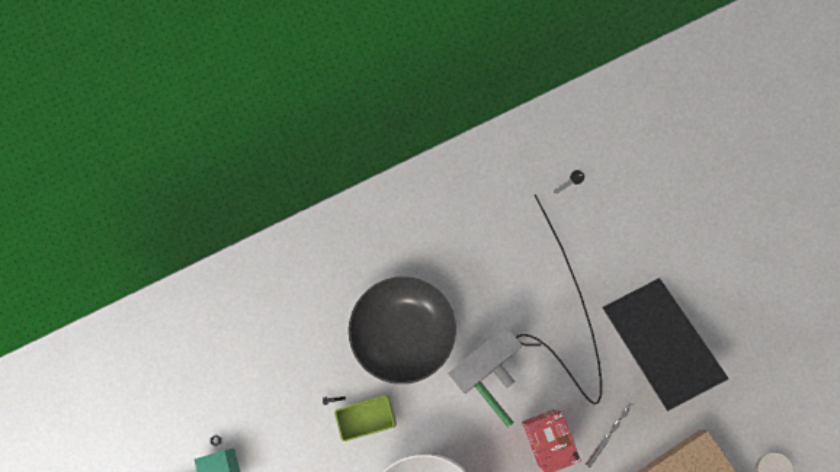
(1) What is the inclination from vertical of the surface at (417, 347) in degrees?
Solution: 88 deg.
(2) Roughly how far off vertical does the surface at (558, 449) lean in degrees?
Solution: 90 deg.
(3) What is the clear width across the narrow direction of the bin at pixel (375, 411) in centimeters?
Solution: 3.9 cm.
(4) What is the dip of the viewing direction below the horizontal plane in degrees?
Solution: 77 deg.
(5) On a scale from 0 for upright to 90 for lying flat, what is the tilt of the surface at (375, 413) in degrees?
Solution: 90 deg.
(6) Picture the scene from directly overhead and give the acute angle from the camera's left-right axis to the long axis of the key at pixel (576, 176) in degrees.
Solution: 24 deg.
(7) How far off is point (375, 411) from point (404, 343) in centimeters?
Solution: 9.6 cm.
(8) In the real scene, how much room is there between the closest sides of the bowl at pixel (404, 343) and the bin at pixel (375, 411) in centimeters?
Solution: 2.1 cm.
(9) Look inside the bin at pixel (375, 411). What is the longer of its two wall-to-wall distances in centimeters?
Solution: 6.6 cm.
